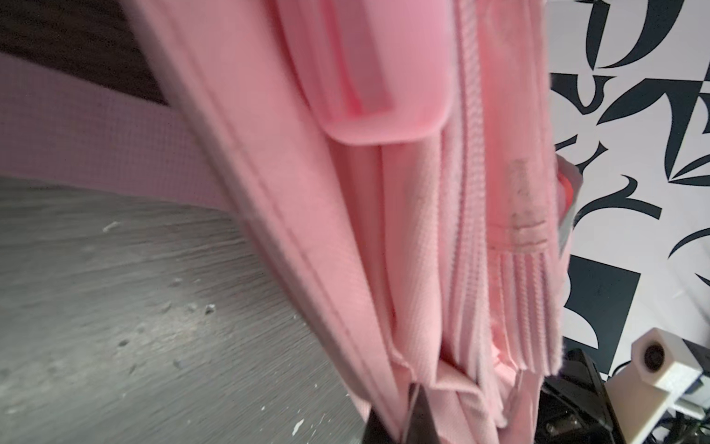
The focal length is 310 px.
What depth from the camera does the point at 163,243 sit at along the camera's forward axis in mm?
128

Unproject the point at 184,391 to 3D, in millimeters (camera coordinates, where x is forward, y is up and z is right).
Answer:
(150, -71, -75)

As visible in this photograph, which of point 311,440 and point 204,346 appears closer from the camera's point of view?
point 204,346

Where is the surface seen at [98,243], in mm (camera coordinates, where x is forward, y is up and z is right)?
(113, -7, -81)

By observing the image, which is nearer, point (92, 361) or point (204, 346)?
point (92, 361)

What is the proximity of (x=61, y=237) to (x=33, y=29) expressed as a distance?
52 millimetres

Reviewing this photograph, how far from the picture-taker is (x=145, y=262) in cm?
12.5

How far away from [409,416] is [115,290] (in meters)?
0.107

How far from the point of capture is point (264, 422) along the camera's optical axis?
0.200 m

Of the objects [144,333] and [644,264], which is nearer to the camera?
[144,333]

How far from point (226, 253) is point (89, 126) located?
0.064 m

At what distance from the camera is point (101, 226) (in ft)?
0.369

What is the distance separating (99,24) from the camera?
10.1 cm

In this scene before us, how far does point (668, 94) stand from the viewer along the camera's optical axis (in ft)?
1.597

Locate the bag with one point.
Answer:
(373, 151)

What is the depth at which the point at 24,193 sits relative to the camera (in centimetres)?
9.8

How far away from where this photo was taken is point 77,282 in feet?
0.365

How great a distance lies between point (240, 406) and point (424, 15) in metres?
0.195
